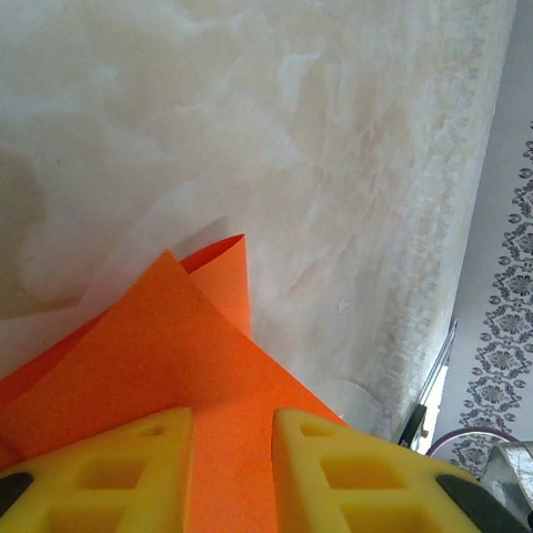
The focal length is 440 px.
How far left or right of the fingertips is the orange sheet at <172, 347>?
left: 1.1cm
